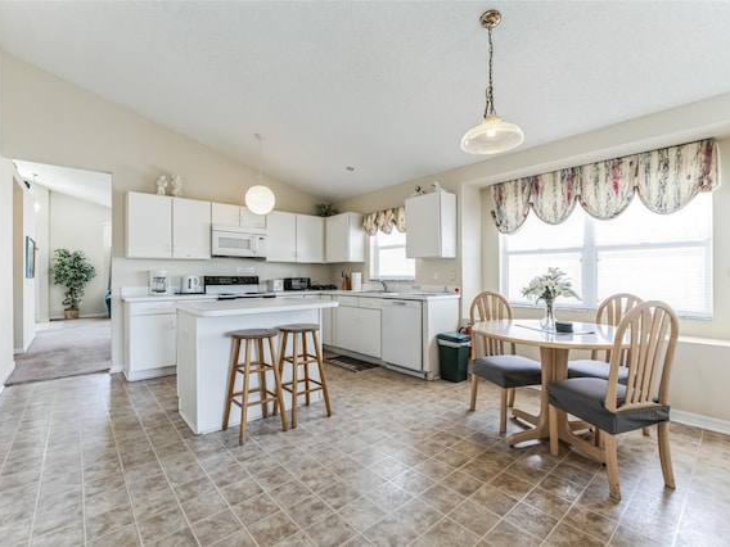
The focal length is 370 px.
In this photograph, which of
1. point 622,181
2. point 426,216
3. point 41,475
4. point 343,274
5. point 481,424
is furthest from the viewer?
point 343,274

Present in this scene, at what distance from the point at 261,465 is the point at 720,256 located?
3.65m

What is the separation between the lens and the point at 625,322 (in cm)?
182

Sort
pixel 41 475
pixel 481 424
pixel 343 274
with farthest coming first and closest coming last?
pixel 343 274 → pixel 481 424 → pixel 41 475

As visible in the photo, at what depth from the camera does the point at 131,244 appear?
415 centimetres

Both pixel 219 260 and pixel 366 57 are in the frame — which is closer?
pixel 366 57

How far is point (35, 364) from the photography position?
4.59 metres

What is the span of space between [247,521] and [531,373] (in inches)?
77.1

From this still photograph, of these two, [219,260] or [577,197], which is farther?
[219,260]

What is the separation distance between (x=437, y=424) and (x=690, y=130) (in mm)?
2888

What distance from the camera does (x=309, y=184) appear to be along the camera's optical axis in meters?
5.62

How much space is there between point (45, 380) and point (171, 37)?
367 cm

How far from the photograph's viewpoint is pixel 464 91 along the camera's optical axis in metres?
3.03

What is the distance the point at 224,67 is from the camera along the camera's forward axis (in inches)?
130

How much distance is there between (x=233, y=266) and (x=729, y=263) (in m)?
5.21

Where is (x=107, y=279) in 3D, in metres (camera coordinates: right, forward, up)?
(-6.53, 9.26, -0.15)

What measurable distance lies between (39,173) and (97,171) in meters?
3.28

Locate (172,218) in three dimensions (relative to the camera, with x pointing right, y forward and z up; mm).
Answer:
(-2316, 4413, 659)

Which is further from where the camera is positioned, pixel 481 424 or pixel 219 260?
pixel 219 260

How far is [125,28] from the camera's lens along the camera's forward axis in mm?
3055

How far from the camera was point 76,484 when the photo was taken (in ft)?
6.49

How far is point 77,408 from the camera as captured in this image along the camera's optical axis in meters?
3.09

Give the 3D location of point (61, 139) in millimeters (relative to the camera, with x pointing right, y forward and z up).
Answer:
(-3330, 4003, 1471)
